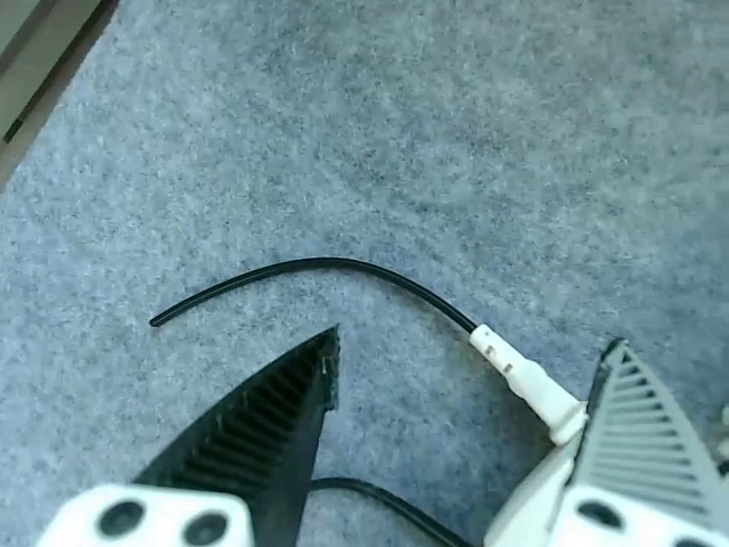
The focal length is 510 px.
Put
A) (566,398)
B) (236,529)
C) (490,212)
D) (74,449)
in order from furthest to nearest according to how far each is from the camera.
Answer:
(74,449) → (490,212) → (566,398) → (236,529)

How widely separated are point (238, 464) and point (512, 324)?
0.104 metres

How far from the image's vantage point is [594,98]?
0.540 feet

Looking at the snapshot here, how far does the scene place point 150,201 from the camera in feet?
0.668

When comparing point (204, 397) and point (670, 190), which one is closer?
point (670, 190)

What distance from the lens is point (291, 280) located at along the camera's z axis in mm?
185

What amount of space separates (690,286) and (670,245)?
13 millimetres

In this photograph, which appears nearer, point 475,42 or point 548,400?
point 548,400

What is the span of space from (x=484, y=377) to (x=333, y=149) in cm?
9.5

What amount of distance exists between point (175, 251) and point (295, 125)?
66 millimetres

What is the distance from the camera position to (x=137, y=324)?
200mm

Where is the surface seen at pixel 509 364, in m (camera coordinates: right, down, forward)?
(0.042, 0.026, 0.149)

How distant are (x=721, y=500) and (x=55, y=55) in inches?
10.70

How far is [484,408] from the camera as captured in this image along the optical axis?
164mm

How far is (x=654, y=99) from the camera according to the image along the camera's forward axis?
0.160 meters

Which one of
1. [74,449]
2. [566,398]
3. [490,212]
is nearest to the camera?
[566,398]

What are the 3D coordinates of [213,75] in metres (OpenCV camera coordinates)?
(-0.059, -0.078, 0.202)

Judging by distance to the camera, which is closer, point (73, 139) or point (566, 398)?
point (566, 398)

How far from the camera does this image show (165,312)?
0.196m

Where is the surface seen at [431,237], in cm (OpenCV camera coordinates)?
(2.3, -1.3, 17.4)

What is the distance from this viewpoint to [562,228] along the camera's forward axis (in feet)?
0.536

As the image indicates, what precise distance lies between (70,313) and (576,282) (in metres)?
0.192

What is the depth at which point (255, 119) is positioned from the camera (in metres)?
0.195
